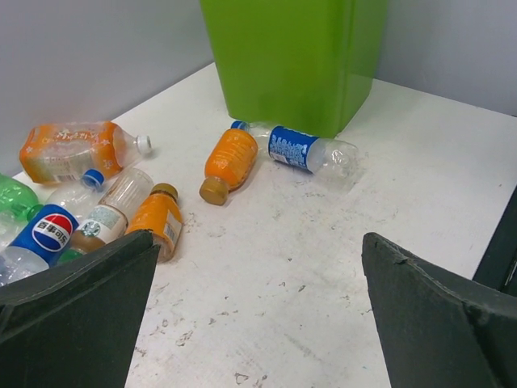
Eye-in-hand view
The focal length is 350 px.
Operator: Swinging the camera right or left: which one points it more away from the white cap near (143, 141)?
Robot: right
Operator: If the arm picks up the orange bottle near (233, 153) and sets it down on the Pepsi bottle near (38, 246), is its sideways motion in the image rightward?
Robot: no
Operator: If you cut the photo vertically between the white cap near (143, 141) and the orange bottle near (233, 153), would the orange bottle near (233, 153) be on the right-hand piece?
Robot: yes
